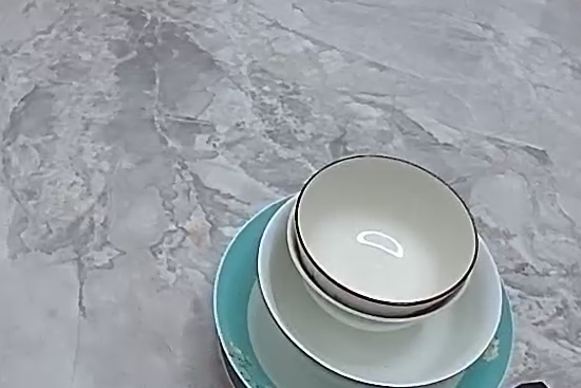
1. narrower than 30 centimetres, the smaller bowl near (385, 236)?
yes
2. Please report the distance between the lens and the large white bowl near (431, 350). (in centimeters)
about 38.7 centimetres
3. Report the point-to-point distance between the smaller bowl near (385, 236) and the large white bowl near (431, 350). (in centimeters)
about 7.8 centimetres
